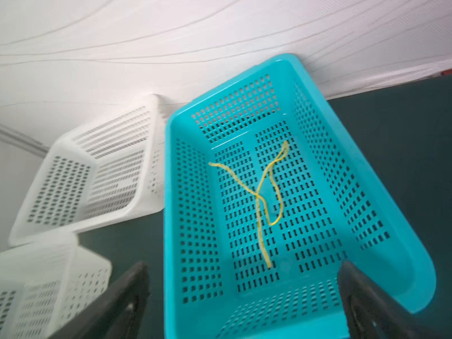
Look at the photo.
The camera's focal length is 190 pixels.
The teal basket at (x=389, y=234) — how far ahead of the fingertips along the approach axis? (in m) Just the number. 0.070
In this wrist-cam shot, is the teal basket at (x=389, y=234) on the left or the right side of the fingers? right
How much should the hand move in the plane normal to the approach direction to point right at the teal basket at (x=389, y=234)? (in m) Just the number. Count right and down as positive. 0.140, 0.050
